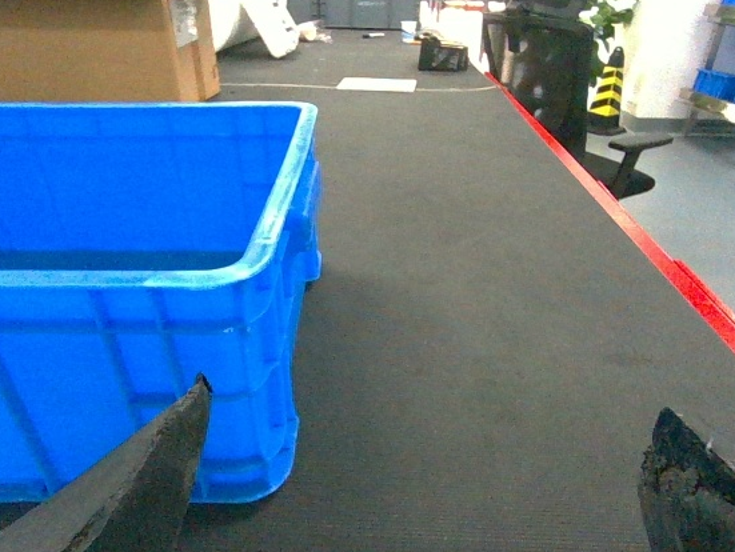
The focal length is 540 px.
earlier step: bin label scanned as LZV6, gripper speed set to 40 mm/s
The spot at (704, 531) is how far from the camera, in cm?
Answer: 7.9cm
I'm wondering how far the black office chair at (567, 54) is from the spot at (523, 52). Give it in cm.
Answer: 16.7cm
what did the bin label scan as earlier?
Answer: the bin label scanned as LZV6.
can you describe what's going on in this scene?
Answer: an open blue plastic bin is on the left, with brown cardboard behind it and a wide clear area to its right. a red strip runs along the right side, with a black office chair and a yellow and black striped cone beyond it. dark gripper fingers show at the bottom corners.
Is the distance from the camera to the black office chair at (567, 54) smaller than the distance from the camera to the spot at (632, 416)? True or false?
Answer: false
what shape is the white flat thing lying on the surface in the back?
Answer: flat and roughly rectangular
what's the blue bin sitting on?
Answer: the blue bin is sitting on a dark grey surface.
